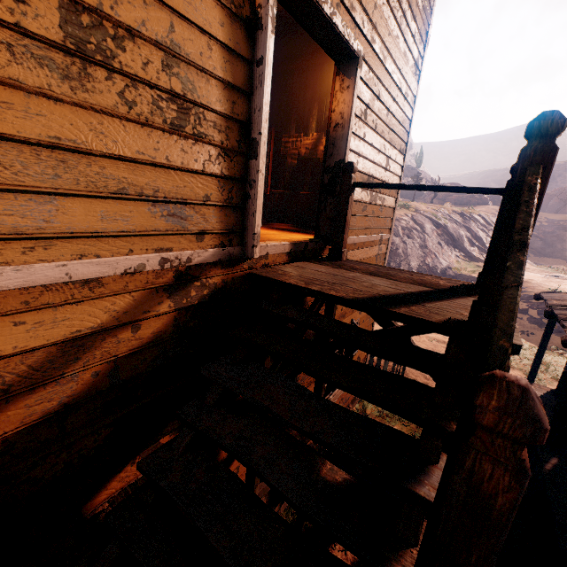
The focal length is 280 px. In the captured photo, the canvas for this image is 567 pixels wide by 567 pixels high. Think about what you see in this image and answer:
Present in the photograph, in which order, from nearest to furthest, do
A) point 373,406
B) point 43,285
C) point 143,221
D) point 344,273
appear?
point 43,285 → point 143,221 → point 344,273 → point 373,406

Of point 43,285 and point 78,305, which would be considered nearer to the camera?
point 43,285

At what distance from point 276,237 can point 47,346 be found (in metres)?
3.16

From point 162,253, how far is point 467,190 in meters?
2.83

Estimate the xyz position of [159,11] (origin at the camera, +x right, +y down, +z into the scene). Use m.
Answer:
(-0.70, -1.53, 1.59)

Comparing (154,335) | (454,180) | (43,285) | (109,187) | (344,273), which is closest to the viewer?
(43,285)

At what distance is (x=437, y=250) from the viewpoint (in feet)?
80.5

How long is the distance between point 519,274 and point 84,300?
83.2 inches

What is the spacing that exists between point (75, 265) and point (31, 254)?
187 millimetres

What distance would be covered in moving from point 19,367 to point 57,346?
172 mm

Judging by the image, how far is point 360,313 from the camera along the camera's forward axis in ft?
19.4

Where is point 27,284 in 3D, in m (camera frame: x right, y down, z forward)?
(-1.24, 0.01, 1.38)

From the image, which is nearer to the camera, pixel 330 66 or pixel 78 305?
pixel 78 305

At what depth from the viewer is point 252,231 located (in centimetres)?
248

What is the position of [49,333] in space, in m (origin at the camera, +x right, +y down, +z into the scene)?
(-1.24, 0.26, 1.50)

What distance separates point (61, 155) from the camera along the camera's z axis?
4.54 feet

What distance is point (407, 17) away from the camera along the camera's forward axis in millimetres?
4449

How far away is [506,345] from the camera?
0.96 meters

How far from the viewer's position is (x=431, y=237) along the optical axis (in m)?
25.0

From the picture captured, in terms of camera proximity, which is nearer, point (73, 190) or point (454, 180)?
point (73, 190)

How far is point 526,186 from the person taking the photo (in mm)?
1374

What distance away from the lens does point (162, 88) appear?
1685mm

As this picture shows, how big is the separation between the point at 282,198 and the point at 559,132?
679 cm
